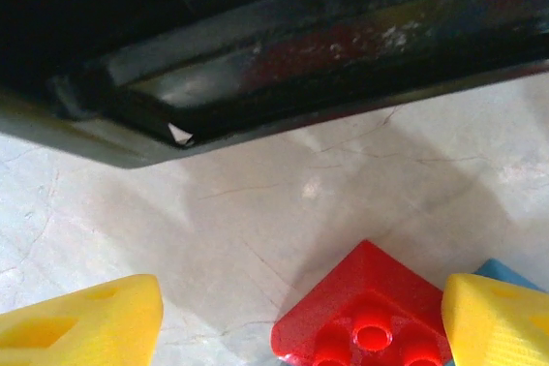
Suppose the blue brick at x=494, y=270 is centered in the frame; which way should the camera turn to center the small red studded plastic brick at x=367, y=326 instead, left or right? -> Left
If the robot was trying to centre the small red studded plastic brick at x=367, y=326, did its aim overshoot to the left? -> Yes
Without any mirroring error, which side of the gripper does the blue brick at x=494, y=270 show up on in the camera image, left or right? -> Right
